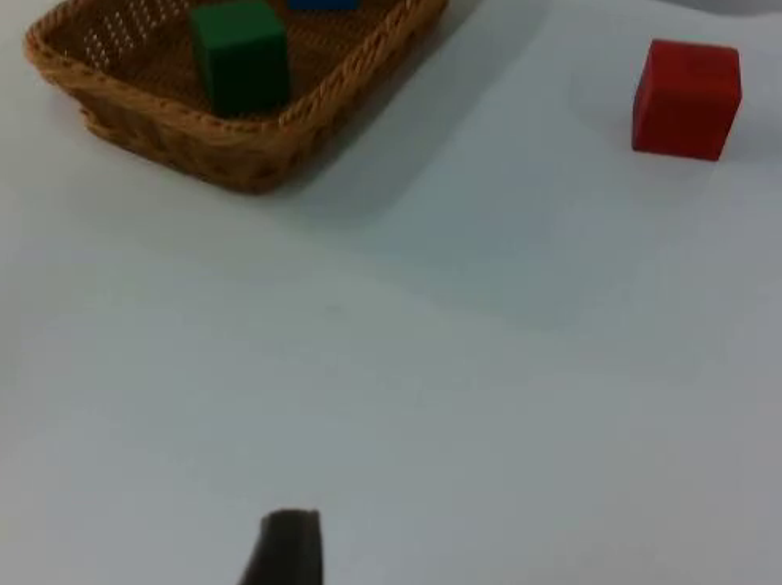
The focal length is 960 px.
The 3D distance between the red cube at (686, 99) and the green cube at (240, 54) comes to 25.7 centimetres.
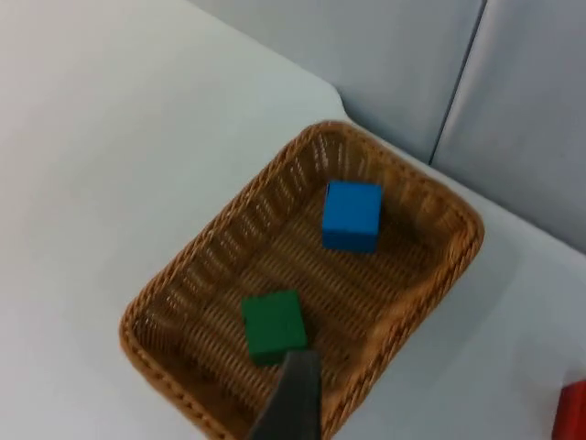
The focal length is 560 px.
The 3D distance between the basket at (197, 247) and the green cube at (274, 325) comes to 9.8 centimetres.
